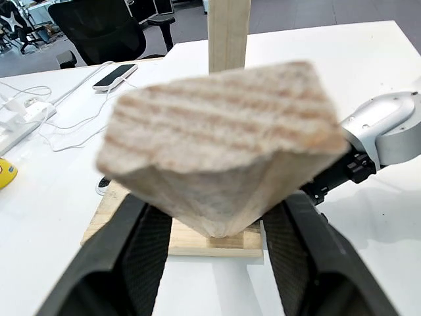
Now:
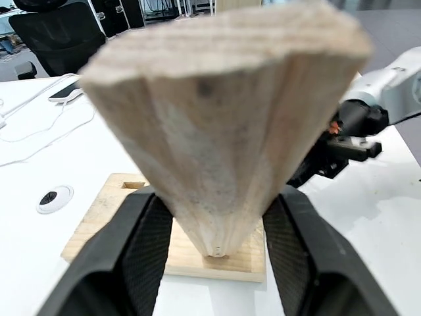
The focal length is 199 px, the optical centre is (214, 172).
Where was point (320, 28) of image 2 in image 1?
moved
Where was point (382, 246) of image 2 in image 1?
out of view
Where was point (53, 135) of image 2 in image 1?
[102, 122]
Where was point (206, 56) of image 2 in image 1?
moved
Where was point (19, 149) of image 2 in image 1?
[72, 135]
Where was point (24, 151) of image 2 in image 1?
[76, 137]
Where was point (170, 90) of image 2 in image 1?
moved
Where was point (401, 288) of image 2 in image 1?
out of view
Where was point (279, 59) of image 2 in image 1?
moved
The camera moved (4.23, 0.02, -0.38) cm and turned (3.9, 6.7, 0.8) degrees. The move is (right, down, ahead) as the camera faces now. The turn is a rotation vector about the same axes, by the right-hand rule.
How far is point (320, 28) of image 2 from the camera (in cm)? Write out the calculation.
In image 1: it moved, so can't triangulate
Estimated depth ~ 3.9 cm
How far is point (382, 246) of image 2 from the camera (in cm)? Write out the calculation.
In image 1: out of view, so can't triangulate
Estimated depth ~ 22.3 cm
